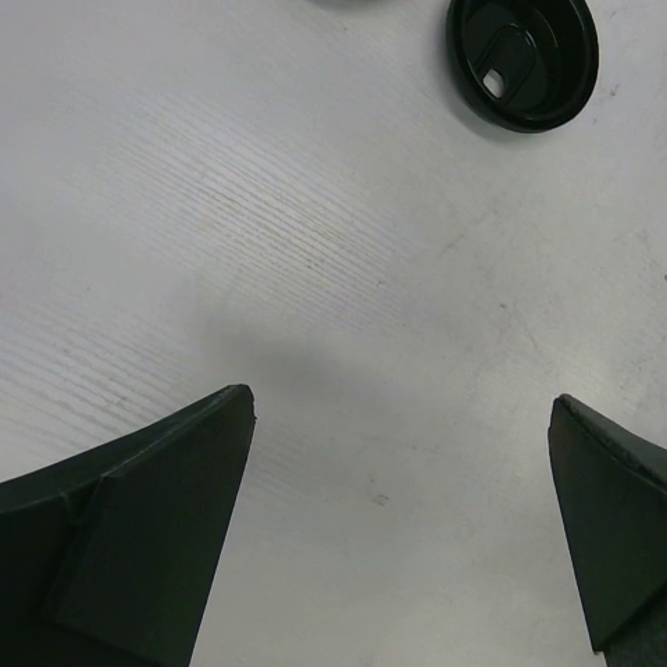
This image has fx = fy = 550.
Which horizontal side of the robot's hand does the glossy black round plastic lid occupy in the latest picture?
right
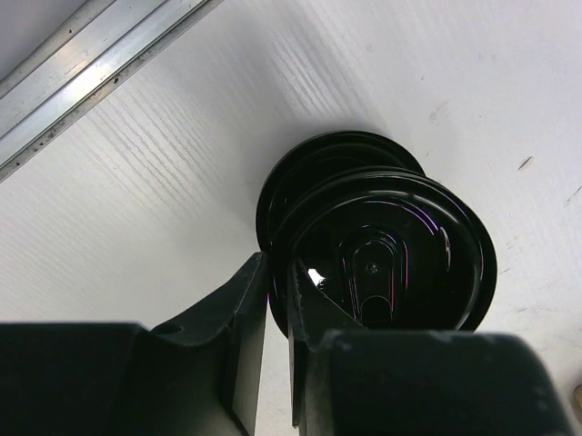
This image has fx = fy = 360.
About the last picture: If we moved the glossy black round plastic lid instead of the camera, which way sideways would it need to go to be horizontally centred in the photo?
left
